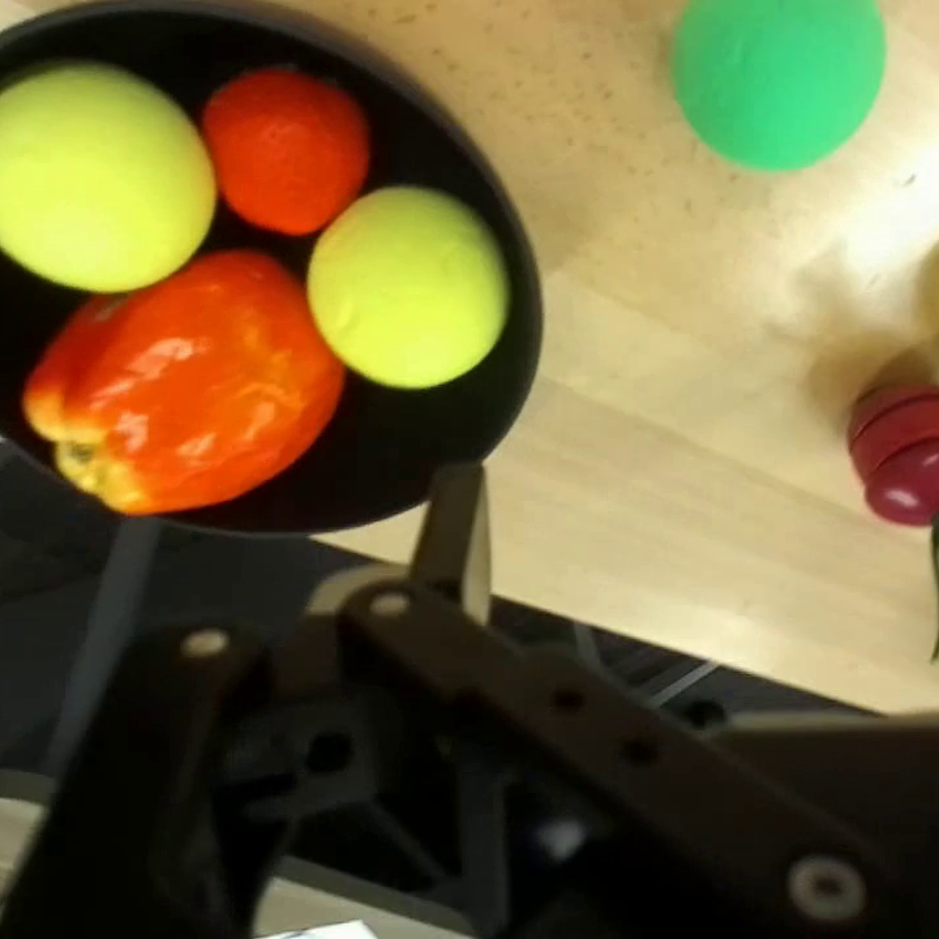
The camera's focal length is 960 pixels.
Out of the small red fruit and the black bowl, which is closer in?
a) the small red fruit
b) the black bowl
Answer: a)
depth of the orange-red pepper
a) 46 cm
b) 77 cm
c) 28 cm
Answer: c)
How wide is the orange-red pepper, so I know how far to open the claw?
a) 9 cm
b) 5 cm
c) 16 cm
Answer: a)
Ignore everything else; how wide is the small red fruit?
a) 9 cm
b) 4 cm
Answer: b)
